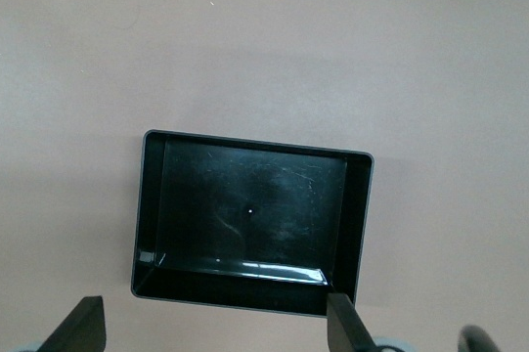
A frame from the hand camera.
[INFO] the box near (x=248, y=145) horizontal offset from tool tip: right: 0.027 m
[INFO] the box near (x=248, y=145) distance along gripper axis: 0.445 m
